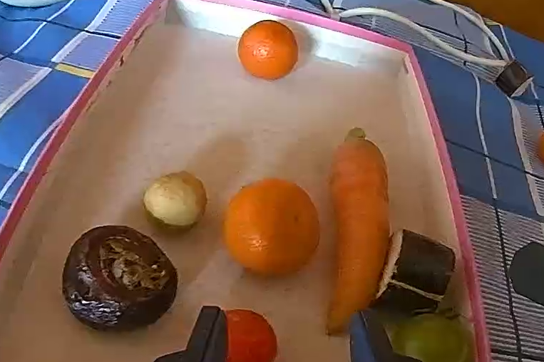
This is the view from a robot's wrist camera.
[request] If a tool must reach the dark brown fruit near [120, 278] from the side not facing the carrot, is that left or right, from the camera's view?
[reply] left
[request] An instruction says 'move ___ from the dark brown fruit near [120, 278] to reach the carrot' in the camera's view. Which word would make it wrong, left or right?
[reply] left
[request] To crop this photo so the red tomato near [249, 345] stays in but the green fruit near [437, 345] is cut off, which side should I trim from, left or right?
[reply] right
[request] Were the green fruit near [437, 345] and the red tomato near [249, 345] swapped, would the camera then see the green fruit near [437, 345] to the left or right of the red tomato near [249, 345]?
[reply] left
